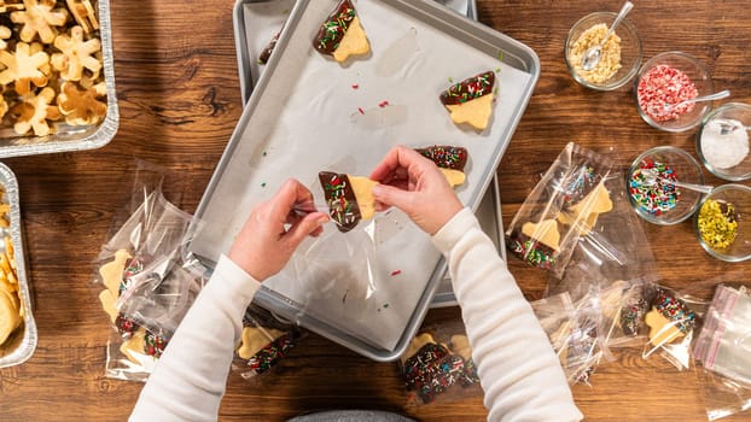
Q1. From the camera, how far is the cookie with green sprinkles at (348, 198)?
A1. about 91.1 cm

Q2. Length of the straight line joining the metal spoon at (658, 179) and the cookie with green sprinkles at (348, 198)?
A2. about 42.3 cm

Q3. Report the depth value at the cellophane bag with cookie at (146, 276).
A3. about 99.9 cm

